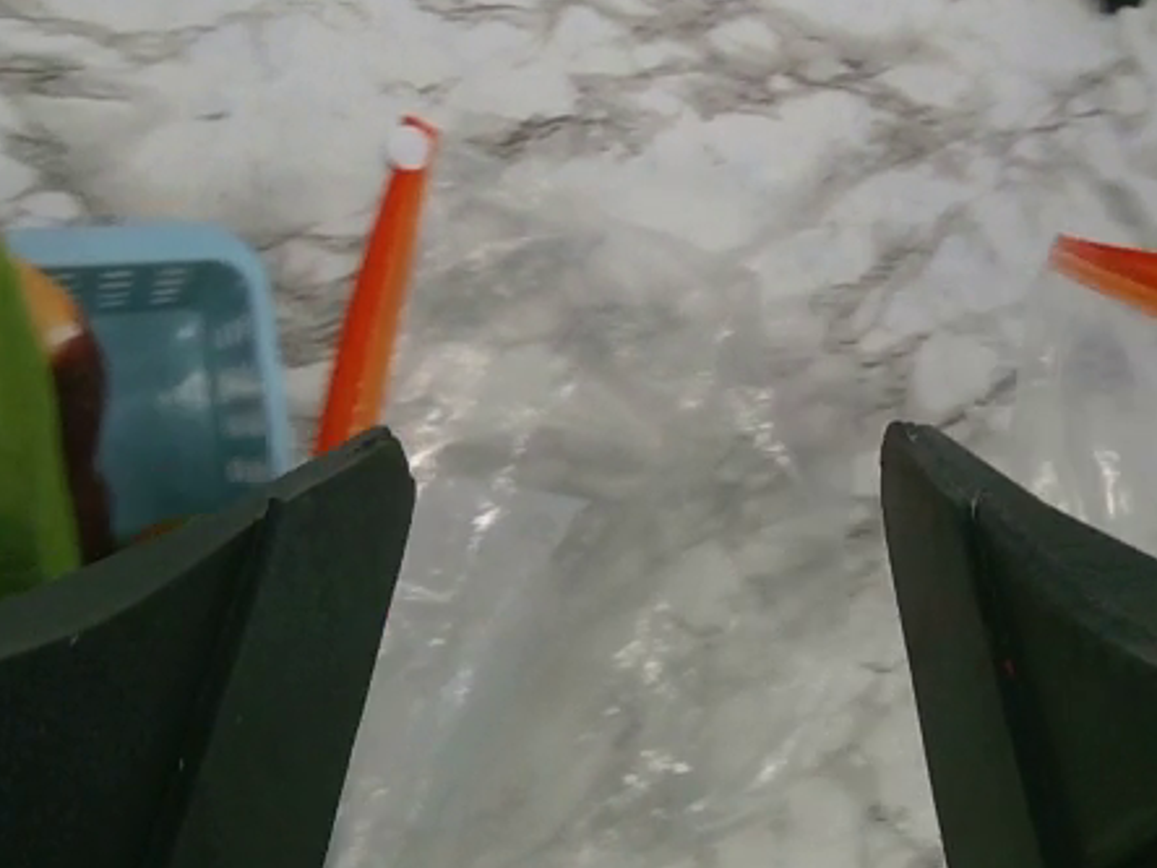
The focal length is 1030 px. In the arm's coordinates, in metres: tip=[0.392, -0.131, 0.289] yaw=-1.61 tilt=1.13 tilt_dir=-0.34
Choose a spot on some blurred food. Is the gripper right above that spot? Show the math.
Blurred food: at (14, 436)
Spot straight below the gripper: (269, 475)
Offset right in the image ≈ -0.078 m
Offset up in the image ≈ 0.006 m
Image right, in the arm's axes = (cos(yaw), sin(yaw)) = (cos(-1.61), sin(-1.61)) = (-0.039, -0.999)
Image up, in the arm's axes = (-sin(yaw), cos(yaw)) = (0.999, -0.039)
Move = offset right · image right + offset up · image up = -0.078 · (-0.039, -0.999) + 0.006 · (0.999, -0.039) = (0.009, 0.078) m
New position = tip + move = (0.392, -0.131) + (0.009, 0.078) = (0.401, -0.053) m
Distance to move = √(0.009² + 0.078²) = 0.079 m
Lined up (within 0.02 m)? 0.079 ≥ 0.02, so no
